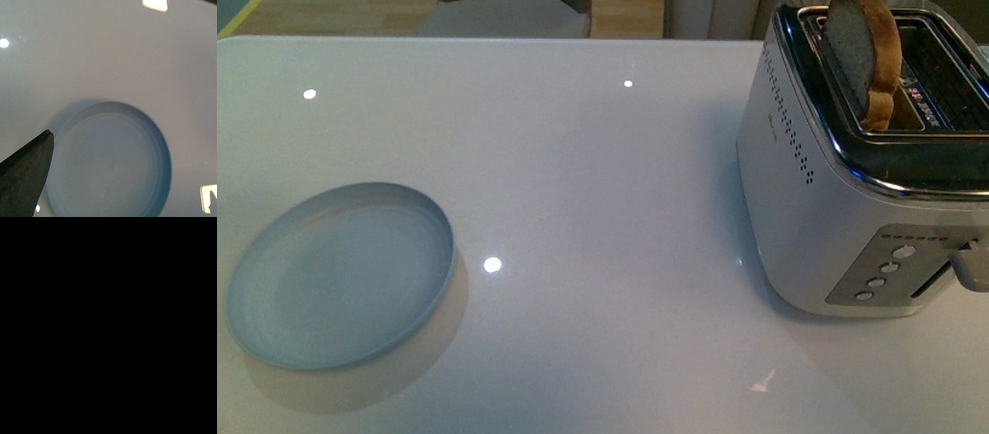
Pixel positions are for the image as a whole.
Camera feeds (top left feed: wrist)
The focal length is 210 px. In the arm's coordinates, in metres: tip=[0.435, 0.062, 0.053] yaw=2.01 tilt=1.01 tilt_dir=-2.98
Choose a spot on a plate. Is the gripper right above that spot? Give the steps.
Plate: at (109, 160)
Going straight down, the gripper lands at: (57, 170)
Offset right in the image ≈ 0.077 m
Offset up in the image ≈ 0.018 m
Image right, in the arm's axes = (cos(yaw), sin(yaw)) = (cos(2.01), sin(2.01)) = (-0.425, 0.905)
Image up, in the arm's axes = (-sin(yaw), cos(yaw)) = (-0.905, -0.425)
Move = offset right · image right + offset up · image up = 0.077 · (-0.425, 0.905) + 0.018 · (-0.905, -0.425) = (-0.049, 0.062) m
New position = tip + move = (0.435, 0.062) + (-0.049, 0.062) = (0.386, 0.124) m
Length of the move = √((-0.049)² + 0.062²) = 0.079 m
Lined up (within 0.02 m)? 0.079 ≥ 0.02, so no
